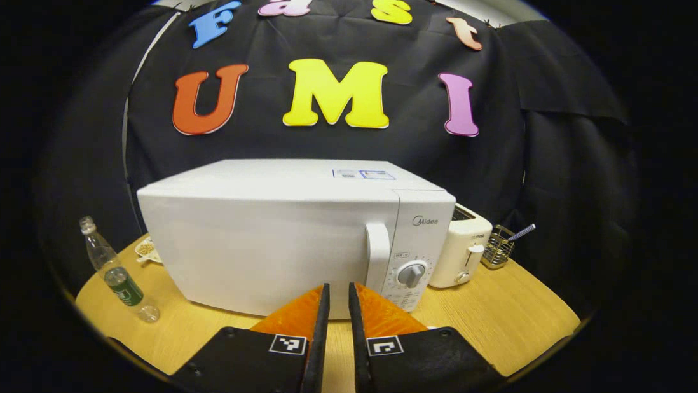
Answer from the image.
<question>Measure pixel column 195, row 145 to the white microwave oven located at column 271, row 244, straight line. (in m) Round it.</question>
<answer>0.63</answer>
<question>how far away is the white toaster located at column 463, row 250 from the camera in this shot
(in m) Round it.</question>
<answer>0.32</answer>
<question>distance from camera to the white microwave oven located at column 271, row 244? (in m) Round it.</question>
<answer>0.19</answer>
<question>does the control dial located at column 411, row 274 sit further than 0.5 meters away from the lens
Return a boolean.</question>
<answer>False</answer>
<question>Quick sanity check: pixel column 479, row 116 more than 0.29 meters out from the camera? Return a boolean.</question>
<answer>True</answer>
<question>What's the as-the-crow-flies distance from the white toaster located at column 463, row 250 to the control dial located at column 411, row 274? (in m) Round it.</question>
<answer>0.15</answer>
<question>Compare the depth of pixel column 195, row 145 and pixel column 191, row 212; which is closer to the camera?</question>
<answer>pixel column 191, row 212</answer>
